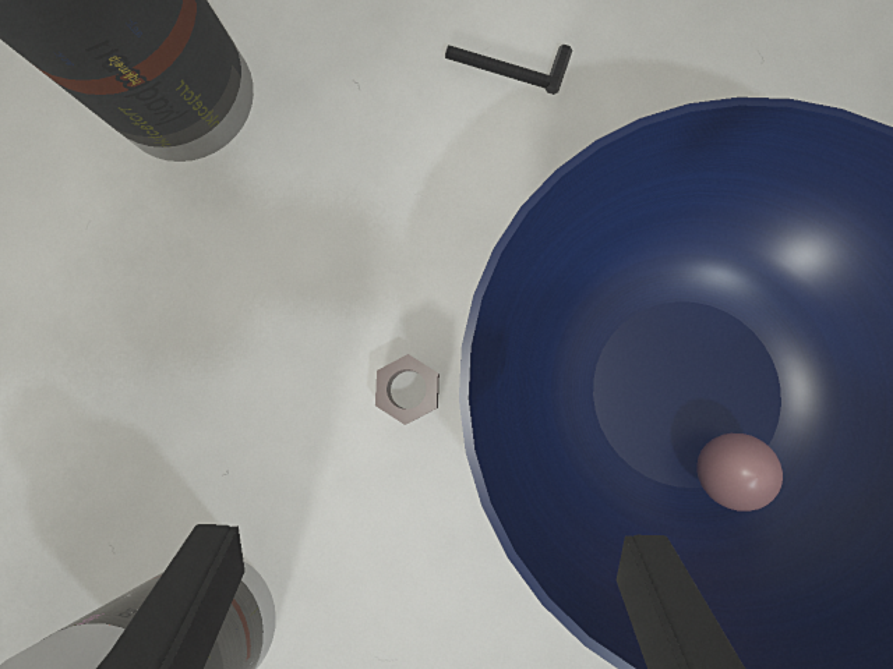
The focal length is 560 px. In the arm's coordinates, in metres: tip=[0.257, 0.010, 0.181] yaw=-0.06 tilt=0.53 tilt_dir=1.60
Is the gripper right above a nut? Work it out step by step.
Nut: pixel (387, 385)
Where the gripper would land: (447, 480)
Offset right in the image ≈ -0.025 m
Offset up in the image ≈ 0.040 m
Image right, in the arm's axes = (cos(yaw), sin(yaw)) = (cos(-0.06), sin(-0.06)) = (0.998, -0.060)
Image up, in the arm's axes = (-sin(yaw), cos(yaw)) = (0.060, 0.998)
Move = offset right · image right + offset up · image up = -0.025 · (0.998, -0.060) + 0.040 · (0.060, 0.998) = (-0.023, 0.041) m
Target = tip + move = (0.257, 0.010) + (-0.023, 0.041) = (0.234, 0.051) m
Length of the move = √((-0.023)² + 0.041²) = 0.047 m
Lined up (within 0.02 m)? 0.047 ≥ 0.02, so no
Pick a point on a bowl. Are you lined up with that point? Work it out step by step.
Bowl: pixel (683, 347)
Where the gripper would land: (447, 480)
Offset right in the image ≈ 0.101 m
Offset up in the image ≈ 0.060 m
Image right, in the arm's axes = (cos(yaw), sin(yaw)) = (cos(-0.06), sin(-0.06)) = (0.998, -0.060)
Image up, in the arm's axes = (-sin(yaw), cos(yaw)) = (0.060, 0.998)
Move = offset right · image right + offset up · image up = 0.101 · (0.998, -0.060) + 0.060 · (0.060, 0.998) = (0.104, 0.054) m
Target = tip + move = (0.257, 0.010) + (0.104, 0.054) = (0.361, 0.064) m
Length of the move = √(0.104² + 0.054²) = 0.117 m
Lined up (within 0.02 m)? 0.117 ≥ 0.02, so no
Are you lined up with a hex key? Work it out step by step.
Hex key: pixel (514, 70)
Where the gripper would land: (447, 480)
Offset right in the image ≈ 0.026 m
Offset up in the image ≈ 0.186 m
Image right, in the arm's axes = (cos(yaw), sin(yaw)) = (cos(-0.06), sin(-0.06)) = (0.998, -0.060)
Image up, in the arm's axes = (-sin(yaw), cos(yaw)) = (0.060, 0.998)
Move = offset right · image right + offset up · image up = 0.026 · (0.998, -0.060) + 0.186 · (0.060, 0.998) = (0.037, 0.184) m
Target = tip + move = (0.257, 0.010) + (0.037, 0.184) = (0.294, 0.194) m
Length of the move = √(0.037² + 0.184²) = 0.188 m
Lined up (within 0.02 m)? 0.188 ≥ 0.02, so no
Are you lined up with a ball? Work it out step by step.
Ball: pixel (740, 471)
Where the gripper would land: (447, 480)
Offset right in the image ≈ 0.109 m
Offset up in the image ≈ 0.012 m
Image right, in the arm's axes = (cos(yaw), sin(yaw)) = (cos(-0.06), sin(-0.06)) = (0.998, -0.060)
Image up, in the arm's axes = (-sin(yaw), cos(yaw)) = (0.060, 0.998)
Move = offset right · image right + offset up · image up = 0.109 · (0.998, -0.060) + 0.012 · (0.060, 0.998) = (0.110, 0.005) m
Target = tip + move = (0.257, 0.010) + (0.110, 0.005) = (0.367, 0.015) m
Length of the move = √(0.110² + 0.005²) = 0.110 m
Lined up (within 0.02 m)? 0.110 ≥ 0.02, so no
